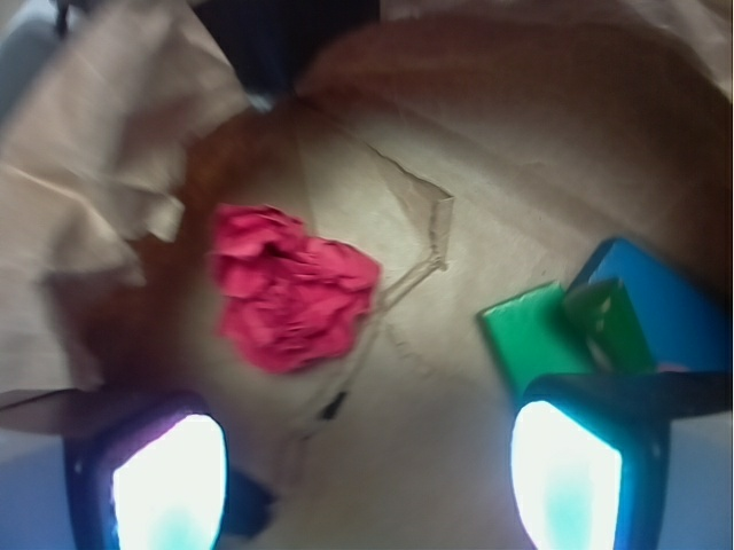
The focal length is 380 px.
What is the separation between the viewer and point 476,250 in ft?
0.485

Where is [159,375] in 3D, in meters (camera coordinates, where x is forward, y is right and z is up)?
(0.156, -0.079, -0.040)

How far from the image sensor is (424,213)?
0.151 metres

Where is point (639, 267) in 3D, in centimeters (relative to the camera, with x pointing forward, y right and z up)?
(12.9, 10.4, 0.5)

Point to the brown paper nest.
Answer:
[493,150]

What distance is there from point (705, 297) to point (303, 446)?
162 millimetres

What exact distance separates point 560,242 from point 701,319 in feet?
0.188

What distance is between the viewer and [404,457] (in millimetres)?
145

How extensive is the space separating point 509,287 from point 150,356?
0.490ft

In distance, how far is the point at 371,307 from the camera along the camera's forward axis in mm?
150

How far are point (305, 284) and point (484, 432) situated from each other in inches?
3.48

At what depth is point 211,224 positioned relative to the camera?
15.8cm

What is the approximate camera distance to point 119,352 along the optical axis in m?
0.158

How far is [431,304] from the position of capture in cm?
14.9

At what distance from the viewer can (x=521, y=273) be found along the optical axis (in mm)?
145
